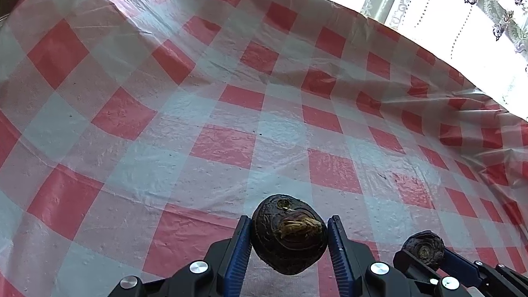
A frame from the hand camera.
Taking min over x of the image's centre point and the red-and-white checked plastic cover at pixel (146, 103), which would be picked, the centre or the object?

the object

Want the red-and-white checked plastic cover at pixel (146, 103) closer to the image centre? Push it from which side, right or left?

left

